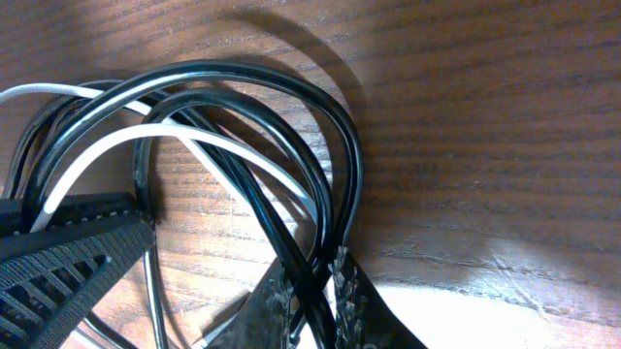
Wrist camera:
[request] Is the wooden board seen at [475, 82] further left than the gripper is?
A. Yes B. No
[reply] B. No
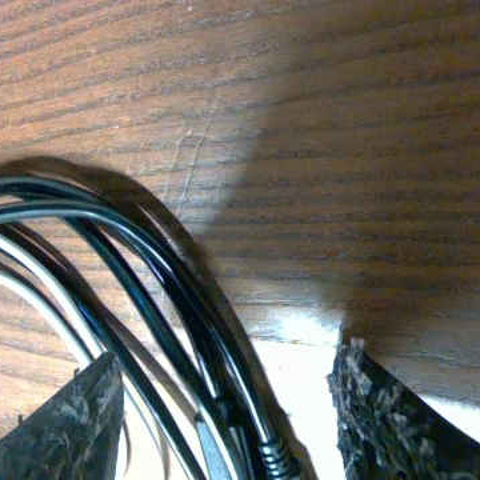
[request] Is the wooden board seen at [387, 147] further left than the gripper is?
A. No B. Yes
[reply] A. No
